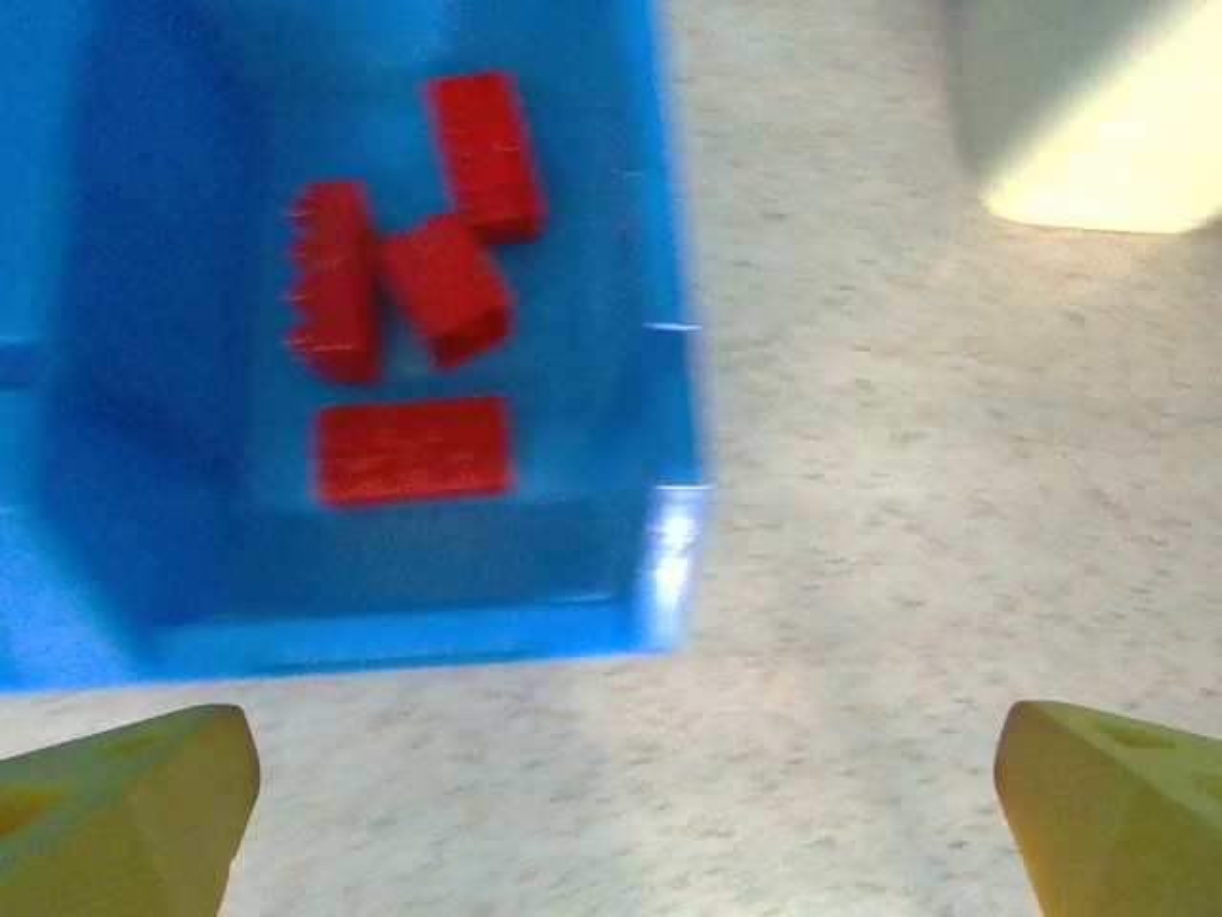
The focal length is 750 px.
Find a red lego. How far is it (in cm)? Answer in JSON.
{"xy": [482, 134], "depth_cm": 27.9}
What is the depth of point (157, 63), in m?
0.215
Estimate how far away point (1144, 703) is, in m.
0.278
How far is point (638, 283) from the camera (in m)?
0.176
